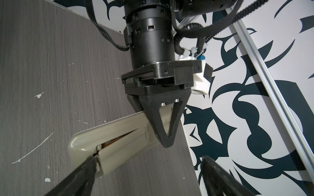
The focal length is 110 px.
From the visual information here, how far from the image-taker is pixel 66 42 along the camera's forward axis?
14.70 inches

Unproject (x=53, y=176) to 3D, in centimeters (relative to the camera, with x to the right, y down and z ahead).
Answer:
(-22.7, 16.9, 25.6)

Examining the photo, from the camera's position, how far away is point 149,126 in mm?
140

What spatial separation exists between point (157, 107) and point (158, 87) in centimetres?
2.1

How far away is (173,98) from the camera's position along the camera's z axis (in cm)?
12.8

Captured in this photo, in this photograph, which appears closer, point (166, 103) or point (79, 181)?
point (79, 181)

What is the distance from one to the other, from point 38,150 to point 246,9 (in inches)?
17.43

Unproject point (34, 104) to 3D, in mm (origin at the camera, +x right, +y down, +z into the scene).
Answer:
(-289, 12, 275)

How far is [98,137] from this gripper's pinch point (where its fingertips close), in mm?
56

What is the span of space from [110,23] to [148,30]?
568 millimetres

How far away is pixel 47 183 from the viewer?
9.72 inches

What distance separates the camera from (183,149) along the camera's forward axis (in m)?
0.60

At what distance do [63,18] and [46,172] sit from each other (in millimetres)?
456

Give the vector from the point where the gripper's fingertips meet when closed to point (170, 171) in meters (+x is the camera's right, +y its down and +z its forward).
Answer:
(0.093, 0.249, 0.394)

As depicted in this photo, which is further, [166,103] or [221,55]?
[221,55]

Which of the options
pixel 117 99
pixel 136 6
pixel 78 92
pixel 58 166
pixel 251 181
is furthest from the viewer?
pixel 251 181

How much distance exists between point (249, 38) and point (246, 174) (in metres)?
0.54

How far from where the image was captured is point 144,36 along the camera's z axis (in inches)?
4.62

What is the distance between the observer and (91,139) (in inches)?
4.32

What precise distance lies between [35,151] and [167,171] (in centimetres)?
44.6

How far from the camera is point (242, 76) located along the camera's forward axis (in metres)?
0.49

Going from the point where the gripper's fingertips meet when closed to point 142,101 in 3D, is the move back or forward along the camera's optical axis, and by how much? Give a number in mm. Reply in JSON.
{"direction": "forward", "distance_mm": 27}

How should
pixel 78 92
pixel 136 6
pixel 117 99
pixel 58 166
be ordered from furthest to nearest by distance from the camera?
1. pixel 117 99
2. pixel 78 92
3. pixel 58 166
4. pixel 136 6

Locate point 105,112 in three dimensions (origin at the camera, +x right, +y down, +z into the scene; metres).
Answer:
(-0.154, 0.044, 0.383)

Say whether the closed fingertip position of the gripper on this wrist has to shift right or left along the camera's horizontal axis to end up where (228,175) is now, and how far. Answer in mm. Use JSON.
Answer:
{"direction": "right", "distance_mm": 50}

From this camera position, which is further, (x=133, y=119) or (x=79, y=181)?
(x=133, y=119)

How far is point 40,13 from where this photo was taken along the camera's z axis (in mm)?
349
